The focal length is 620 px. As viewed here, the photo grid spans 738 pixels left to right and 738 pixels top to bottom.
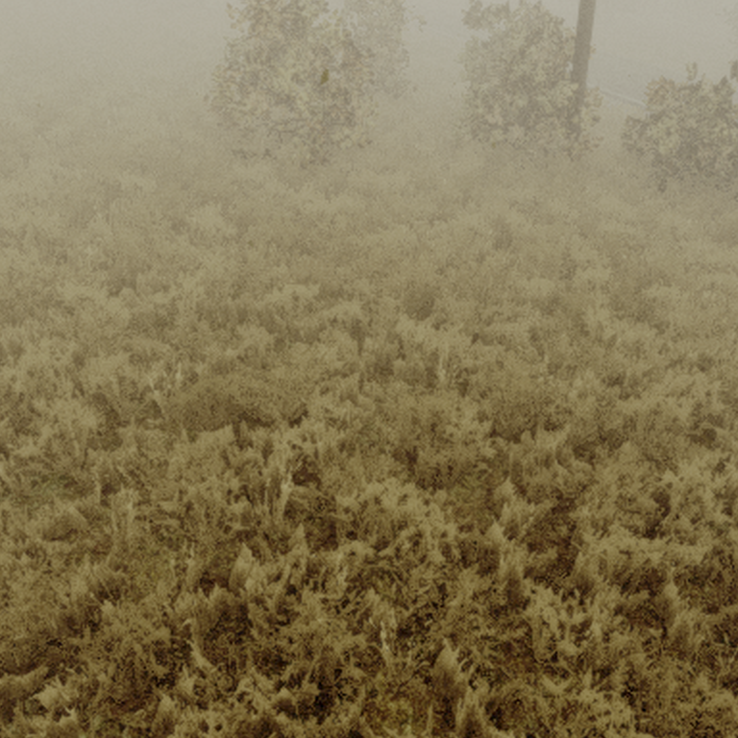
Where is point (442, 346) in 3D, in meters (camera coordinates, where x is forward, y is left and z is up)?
(6.15, -0.76, 0.22)

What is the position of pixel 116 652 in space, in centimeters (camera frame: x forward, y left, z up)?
(347, 138, -157)

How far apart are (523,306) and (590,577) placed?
3.85 meters

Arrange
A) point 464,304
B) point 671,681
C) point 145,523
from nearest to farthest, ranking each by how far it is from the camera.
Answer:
point 671,681 → point 145,523 → point 464,304

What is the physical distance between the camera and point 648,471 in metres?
5.04

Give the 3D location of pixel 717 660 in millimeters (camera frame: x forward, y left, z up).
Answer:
(3883, -2316, -1929)

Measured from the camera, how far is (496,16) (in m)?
13.0

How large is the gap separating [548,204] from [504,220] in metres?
0.94

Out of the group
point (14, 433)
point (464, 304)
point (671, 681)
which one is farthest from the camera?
point (464, 304)

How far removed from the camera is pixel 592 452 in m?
5.60

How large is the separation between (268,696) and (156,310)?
15.9 feet

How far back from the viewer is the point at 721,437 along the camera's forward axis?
564 centimetres

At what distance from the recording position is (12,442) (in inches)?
196

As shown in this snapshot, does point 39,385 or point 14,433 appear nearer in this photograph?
point 14,433

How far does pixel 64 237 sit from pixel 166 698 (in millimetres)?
6412

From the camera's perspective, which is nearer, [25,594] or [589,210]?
[25,594]

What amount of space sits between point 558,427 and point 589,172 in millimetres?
8628

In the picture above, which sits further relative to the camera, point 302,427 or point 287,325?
point 287,325

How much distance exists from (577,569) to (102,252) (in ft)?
21.6

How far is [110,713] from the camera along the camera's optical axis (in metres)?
3.55

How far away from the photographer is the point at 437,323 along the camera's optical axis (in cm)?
712

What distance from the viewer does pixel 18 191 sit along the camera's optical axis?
28.0ft

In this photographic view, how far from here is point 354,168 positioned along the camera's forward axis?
11.1m
